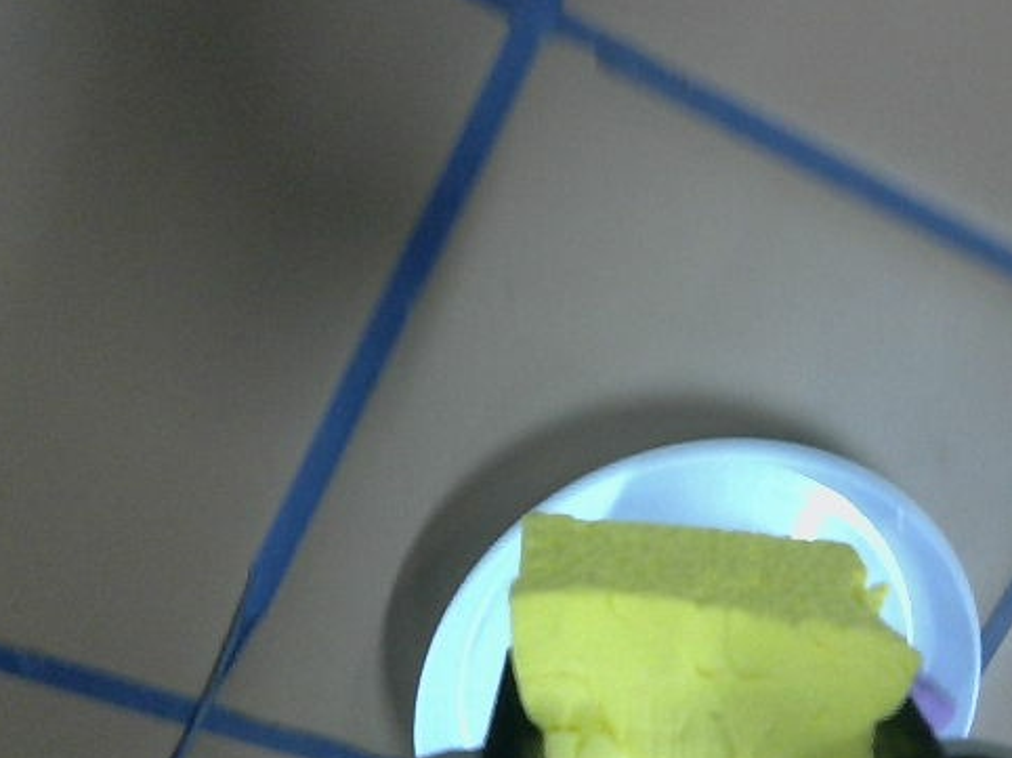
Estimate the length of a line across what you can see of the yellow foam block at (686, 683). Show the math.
True size ≈ 5.5 cm
Endpoints: (519, 683), (910, 683)
Size in pixels = 910 − 519 = 391 px
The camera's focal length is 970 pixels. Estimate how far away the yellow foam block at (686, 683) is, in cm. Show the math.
Distance from the camera = focal length × true size ÷ size in pixels = 970 × 5.5 ÷ 391 = 13.6 cm
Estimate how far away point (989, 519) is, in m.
0.34
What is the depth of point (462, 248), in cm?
28.6
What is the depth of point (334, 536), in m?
0.30
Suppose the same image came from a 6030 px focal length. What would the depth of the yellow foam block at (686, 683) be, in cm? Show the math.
Distance from the camera = focal length × true size ÷ size in pixels = 6030 × 5.5 ÷ 391 = 84.8 cm
